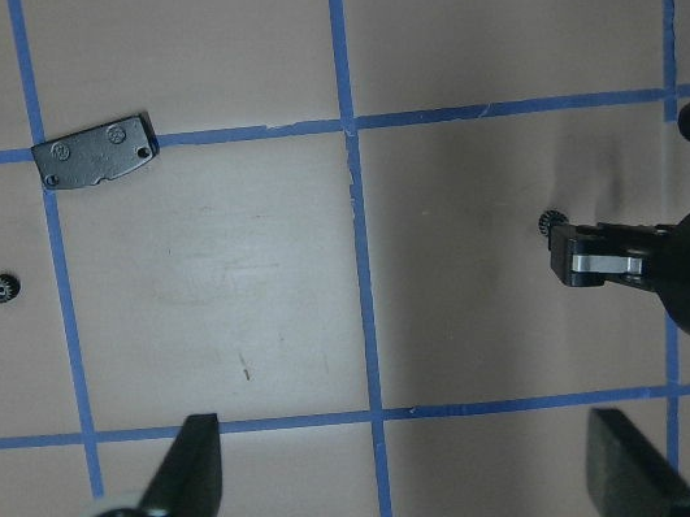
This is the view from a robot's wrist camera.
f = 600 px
gap fingertips the gear at (x=4, y=286) (centimeters):
42.6
